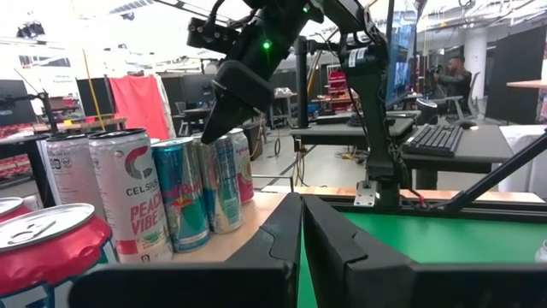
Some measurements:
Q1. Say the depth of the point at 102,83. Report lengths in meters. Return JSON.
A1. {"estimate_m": 4.375}

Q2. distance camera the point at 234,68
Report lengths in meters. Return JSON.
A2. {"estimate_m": 0.261}

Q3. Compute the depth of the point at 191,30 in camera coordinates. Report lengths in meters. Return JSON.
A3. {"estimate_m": 0.296}

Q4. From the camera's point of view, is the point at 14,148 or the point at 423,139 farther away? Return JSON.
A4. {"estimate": "point at 14,148"}

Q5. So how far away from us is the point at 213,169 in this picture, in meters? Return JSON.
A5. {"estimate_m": 0.348}

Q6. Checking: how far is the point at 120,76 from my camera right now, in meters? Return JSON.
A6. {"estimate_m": 4.699}

